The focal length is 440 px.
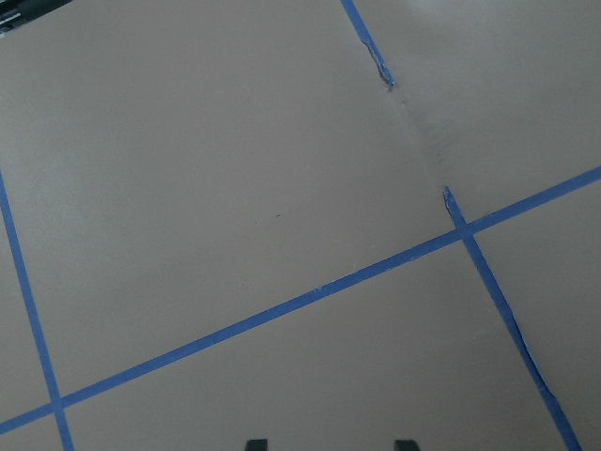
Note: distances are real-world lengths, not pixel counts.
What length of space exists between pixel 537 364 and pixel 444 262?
0.349ft

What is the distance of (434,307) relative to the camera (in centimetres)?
36.8

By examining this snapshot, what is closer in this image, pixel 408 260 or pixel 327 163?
pixel 408 260

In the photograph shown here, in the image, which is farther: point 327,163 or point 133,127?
point 133,127

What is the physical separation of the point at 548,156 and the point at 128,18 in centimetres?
44.1

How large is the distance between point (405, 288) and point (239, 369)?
0.529ft

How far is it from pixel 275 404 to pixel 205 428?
0.067m

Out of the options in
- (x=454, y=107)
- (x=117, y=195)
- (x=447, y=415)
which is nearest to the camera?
(x=447, y=415)

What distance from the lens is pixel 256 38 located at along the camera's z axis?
438 millimetres

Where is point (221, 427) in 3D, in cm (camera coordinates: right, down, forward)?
(-7.0, 17.4, 38.1)

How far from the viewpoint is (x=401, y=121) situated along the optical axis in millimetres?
400

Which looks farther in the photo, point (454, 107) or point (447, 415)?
point (454, 107)

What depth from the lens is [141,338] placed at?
0.406 m

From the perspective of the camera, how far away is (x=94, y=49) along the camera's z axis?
0.470 m

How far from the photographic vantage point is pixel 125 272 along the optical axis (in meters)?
0.420

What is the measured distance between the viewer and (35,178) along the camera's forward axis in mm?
455

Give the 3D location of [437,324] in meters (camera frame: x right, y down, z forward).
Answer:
(0.114, 0.081, 0.366)

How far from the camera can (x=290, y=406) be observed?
374mm

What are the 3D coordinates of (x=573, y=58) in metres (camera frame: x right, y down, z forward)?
(0.240, -0.149, 0.383)

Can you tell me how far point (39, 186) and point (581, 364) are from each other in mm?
526

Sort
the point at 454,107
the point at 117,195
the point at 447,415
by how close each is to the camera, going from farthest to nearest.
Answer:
the point at 117,195, the point at 454,107, the point at 447,415

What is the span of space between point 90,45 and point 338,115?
0.284 metres

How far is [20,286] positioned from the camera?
436 mm
